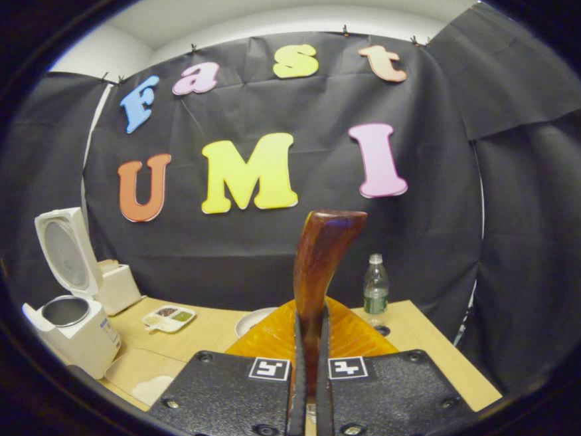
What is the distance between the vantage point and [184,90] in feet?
2.295

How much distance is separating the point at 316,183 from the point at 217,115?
20.20 inches

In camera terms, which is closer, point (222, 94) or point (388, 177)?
point (388, 177)

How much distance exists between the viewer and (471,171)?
0.578 meters

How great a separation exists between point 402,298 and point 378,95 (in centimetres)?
91.0

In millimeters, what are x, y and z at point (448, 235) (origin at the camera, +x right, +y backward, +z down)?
(578, -616, 76)

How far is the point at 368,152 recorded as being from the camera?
0.648 metres

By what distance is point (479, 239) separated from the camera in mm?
580

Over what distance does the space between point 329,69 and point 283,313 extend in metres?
0.987

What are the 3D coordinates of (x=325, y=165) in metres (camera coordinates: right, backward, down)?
(0.116, -0.683, -0.199)

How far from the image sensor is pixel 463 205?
595 millimetres

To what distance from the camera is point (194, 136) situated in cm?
73.2

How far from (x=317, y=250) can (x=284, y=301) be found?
26.67 inches

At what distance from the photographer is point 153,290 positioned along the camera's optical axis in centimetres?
70.6

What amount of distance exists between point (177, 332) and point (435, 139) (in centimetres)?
113.8

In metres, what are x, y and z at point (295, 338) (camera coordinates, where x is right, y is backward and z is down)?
(0.001, -0.091, 0.069)

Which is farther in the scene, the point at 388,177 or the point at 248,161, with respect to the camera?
the point at 248,161

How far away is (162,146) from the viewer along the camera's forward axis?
701mm

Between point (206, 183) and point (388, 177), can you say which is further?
point (206, 183)

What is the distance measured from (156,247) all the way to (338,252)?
0.835 metres

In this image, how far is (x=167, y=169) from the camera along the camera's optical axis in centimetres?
71.2
